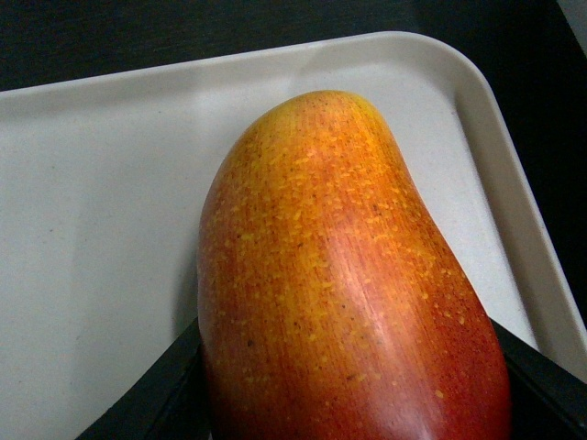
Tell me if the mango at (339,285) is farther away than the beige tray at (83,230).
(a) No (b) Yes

(a) No

